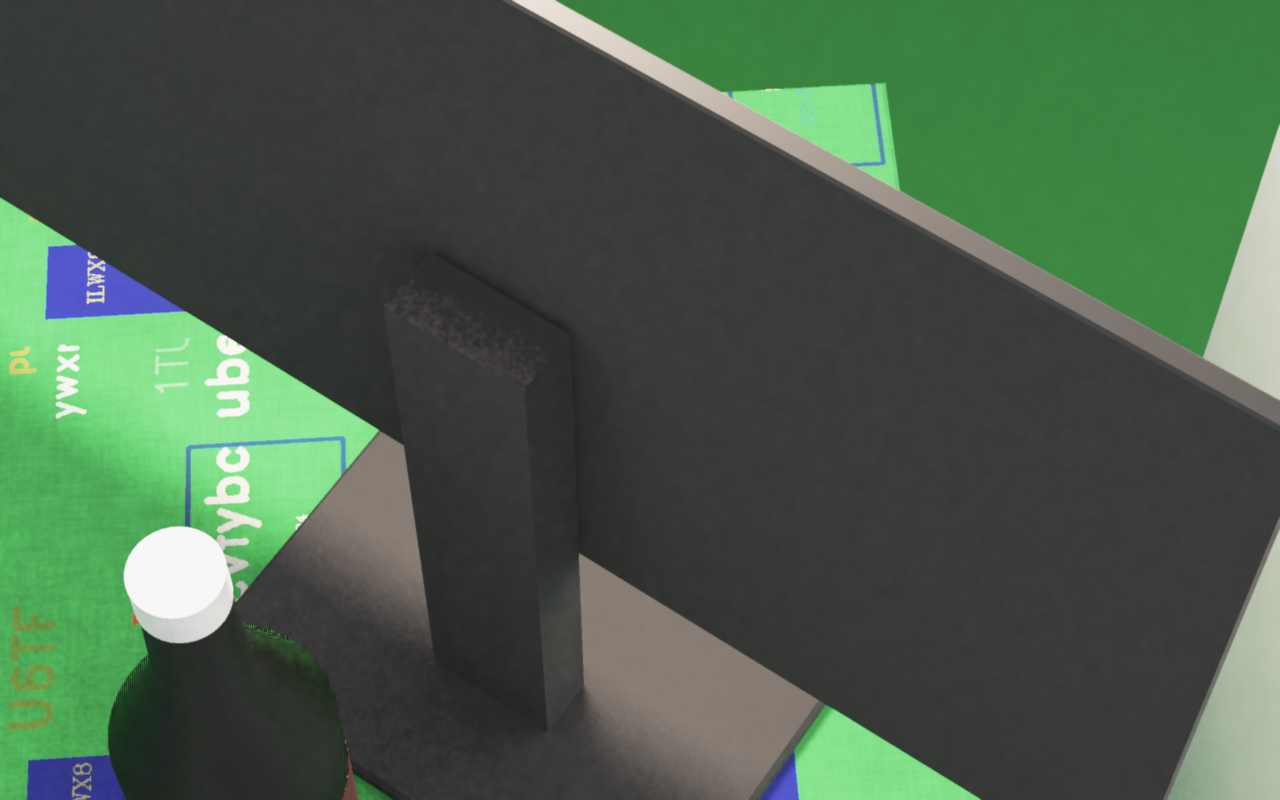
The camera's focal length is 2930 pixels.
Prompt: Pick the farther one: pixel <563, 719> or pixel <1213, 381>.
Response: That's pixel <563, 719>.

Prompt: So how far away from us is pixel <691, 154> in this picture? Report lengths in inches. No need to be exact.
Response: That's 32 inches.

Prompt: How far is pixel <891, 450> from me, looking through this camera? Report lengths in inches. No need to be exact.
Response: Estimated at 34 inches.

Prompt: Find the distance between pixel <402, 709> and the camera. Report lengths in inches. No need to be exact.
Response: Roughly 46 inches from the viewpoint.

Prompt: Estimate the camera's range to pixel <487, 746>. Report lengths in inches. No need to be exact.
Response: Estimated at 45 inches.

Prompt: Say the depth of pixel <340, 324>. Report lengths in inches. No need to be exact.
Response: About 41 inches.

